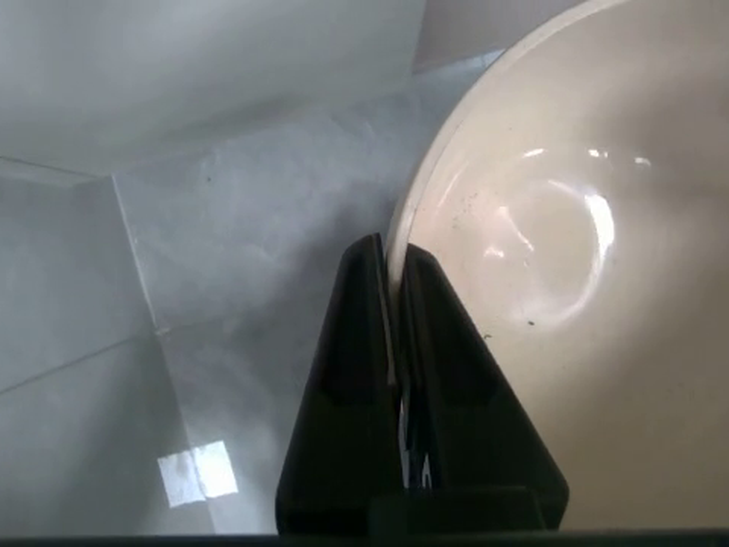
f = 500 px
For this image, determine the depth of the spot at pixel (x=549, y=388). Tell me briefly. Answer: Roughly 16.0 centimetres.
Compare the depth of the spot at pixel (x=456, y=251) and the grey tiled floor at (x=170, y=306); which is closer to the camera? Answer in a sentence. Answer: That's the spot at pixel (x=456, y=251).
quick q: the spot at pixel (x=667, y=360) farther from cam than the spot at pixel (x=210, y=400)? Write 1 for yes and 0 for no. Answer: 0
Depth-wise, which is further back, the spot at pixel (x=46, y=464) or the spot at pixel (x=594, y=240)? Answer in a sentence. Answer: The spot at pixel (x=46, y=464) is the farther one.
